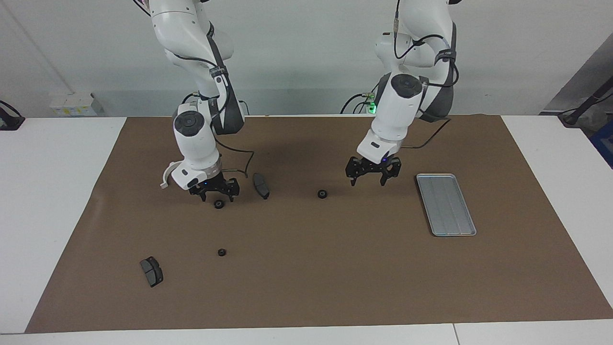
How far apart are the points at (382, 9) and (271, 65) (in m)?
0.676
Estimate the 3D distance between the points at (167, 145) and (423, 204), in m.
0.972
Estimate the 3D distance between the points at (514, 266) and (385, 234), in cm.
38.8
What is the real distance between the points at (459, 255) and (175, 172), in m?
0.866
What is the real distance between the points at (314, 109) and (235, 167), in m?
1.092
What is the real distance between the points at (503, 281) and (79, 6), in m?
2.108
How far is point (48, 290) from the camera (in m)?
0.817
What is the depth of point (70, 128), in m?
1.177
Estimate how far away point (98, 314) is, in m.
0.788
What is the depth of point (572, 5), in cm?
153.8
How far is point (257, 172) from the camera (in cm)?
107.1
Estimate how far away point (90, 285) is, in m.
0.828
